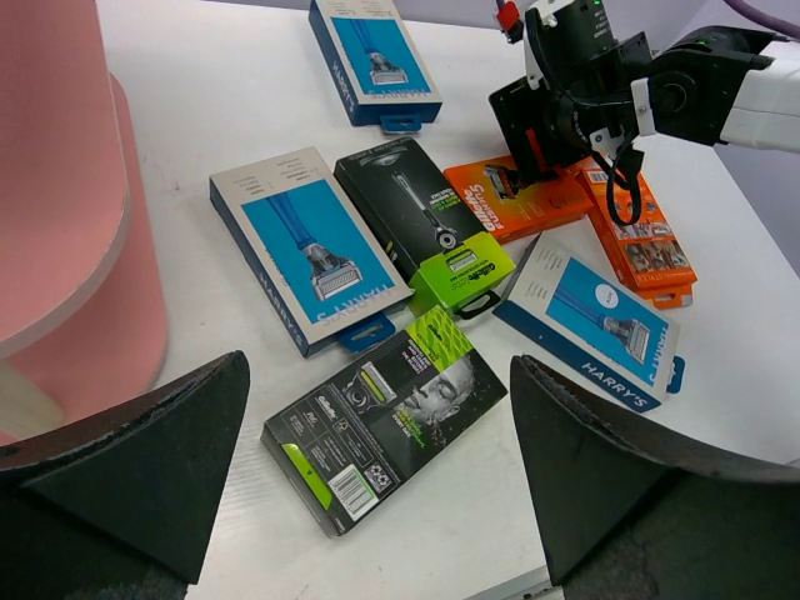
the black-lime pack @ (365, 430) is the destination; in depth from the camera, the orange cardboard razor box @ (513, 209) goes closer
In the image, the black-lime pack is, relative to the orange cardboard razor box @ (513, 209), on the left.
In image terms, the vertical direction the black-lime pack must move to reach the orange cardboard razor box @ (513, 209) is up.
